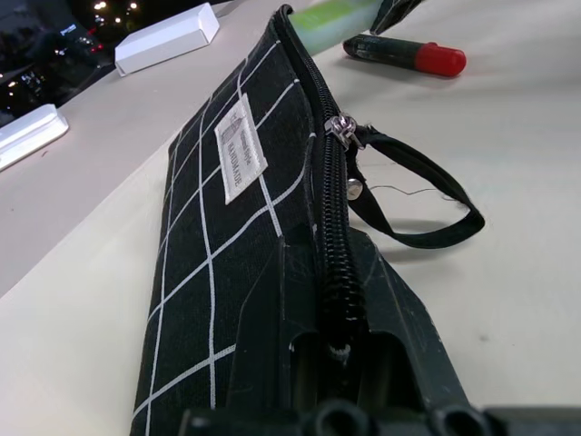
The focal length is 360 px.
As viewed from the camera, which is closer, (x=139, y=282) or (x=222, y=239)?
(x=222, y=239)

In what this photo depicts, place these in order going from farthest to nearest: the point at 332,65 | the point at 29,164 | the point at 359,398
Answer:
the point at 29,164, the point at 332,65, the point at 359,398

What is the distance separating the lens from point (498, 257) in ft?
0.434

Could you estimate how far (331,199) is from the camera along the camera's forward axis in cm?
8.6

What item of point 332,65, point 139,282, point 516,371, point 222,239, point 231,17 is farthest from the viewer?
point 231,17

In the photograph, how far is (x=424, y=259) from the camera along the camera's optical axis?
142mm

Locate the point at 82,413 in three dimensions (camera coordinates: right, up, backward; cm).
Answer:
(-9.3, -8.7, -15.6)

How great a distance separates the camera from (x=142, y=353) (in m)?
0.163

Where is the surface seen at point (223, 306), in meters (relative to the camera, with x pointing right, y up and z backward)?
(-0.024, -0.031, -0.126)

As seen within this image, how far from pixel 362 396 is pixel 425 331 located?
0.017m

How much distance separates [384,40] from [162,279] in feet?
0.793

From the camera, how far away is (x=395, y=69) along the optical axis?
272 millimetres

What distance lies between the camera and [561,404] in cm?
9.8

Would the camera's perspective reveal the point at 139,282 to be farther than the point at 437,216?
Yes

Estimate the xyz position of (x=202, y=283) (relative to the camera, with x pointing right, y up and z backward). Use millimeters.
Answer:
(-35, -26, -143)

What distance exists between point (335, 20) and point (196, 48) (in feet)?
1.394

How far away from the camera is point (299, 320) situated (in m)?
0.065

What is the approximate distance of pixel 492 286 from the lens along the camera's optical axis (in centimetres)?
12.6

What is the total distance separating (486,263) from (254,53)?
0.506 ft

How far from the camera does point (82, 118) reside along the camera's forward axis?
51.2cm

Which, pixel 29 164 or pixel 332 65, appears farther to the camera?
pixel 29 164

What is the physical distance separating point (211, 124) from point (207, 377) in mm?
142

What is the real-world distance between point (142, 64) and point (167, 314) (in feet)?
1.801
